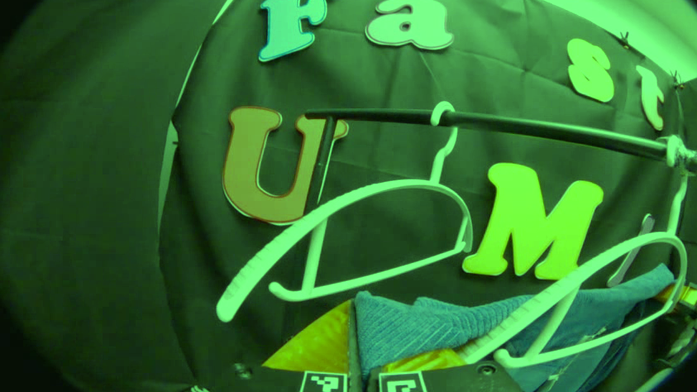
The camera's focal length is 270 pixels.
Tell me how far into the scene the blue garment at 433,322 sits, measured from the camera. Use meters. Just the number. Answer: 0.102
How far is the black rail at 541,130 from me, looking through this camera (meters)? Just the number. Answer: 0.161
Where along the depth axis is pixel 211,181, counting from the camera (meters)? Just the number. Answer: 0.591
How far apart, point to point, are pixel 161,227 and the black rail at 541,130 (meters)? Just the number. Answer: 0.853
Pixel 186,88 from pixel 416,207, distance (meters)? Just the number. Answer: 0.688
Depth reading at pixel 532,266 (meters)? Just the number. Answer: 0.485
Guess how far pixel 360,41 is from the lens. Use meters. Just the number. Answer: 0.526
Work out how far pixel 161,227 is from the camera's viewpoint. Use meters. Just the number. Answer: 0.625
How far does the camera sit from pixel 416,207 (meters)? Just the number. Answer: 0.534
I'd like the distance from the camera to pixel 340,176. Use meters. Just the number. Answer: 0.560
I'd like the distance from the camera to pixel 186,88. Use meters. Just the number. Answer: 0.565
